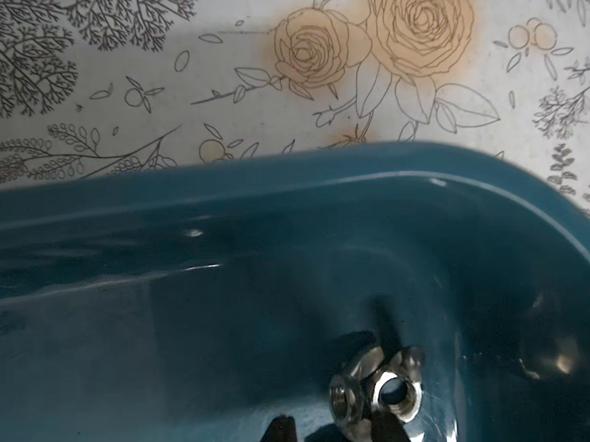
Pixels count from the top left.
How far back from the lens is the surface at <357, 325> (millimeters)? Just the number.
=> 111
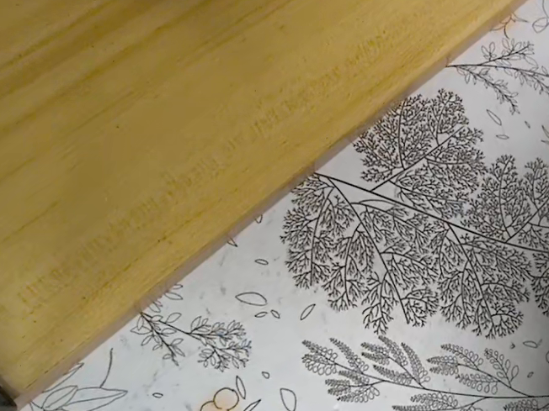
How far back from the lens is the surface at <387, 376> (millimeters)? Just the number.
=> 216
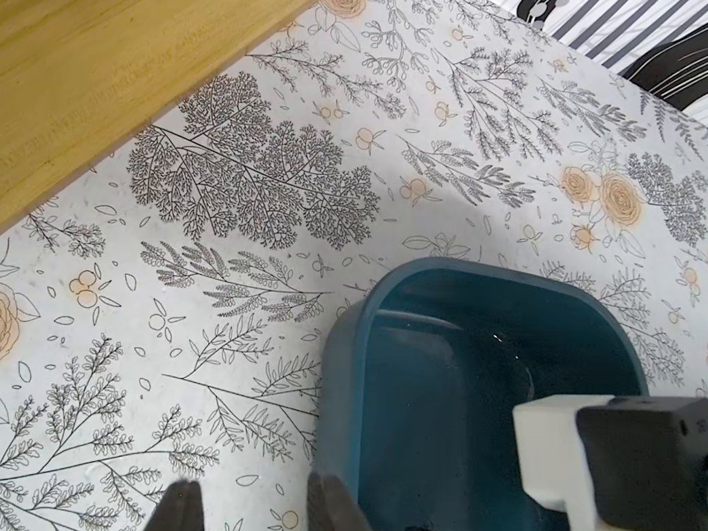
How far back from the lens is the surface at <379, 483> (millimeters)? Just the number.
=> 262
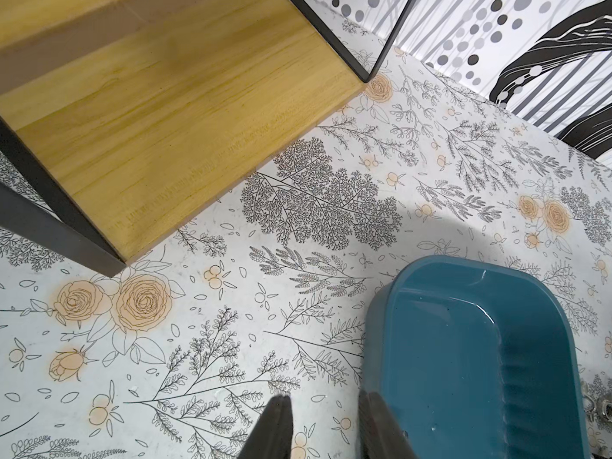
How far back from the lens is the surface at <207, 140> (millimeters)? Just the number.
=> 254
